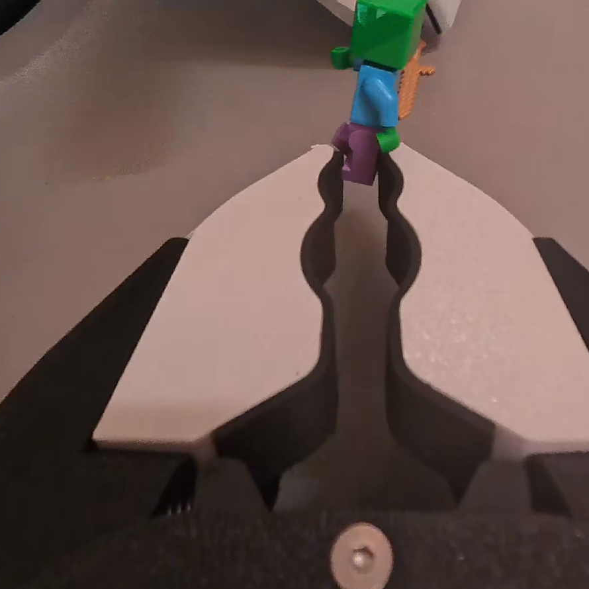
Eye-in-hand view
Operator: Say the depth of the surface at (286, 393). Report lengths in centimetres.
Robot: 7.3 cm
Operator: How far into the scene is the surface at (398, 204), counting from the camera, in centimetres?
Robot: 10.0 cm
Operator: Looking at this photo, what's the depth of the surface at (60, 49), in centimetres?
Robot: 25.5 cm
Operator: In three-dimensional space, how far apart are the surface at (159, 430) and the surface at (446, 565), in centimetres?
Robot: 3.6 cm
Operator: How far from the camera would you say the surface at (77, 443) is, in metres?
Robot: 0.072 m
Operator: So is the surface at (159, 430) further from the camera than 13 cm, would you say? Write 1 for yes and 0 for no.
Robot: 0
